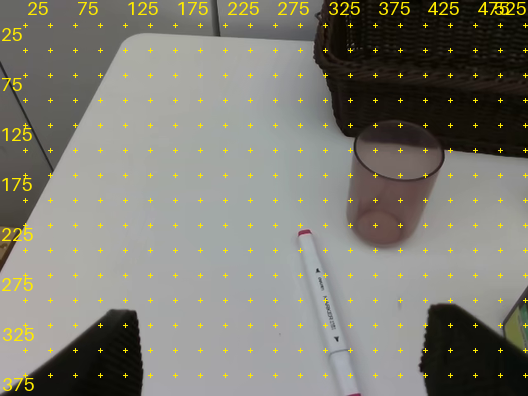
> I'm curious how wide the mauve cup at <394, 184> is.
It measures about 2.3 inches.
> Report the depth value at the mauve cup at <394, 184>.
The mauve cup at <394, 184> sits about 13.5 inches away.
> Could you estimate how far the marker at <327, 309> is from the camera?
Its depth is about 14.1 inches.
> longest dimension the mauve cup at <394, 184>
It's about 4.0 inches long.
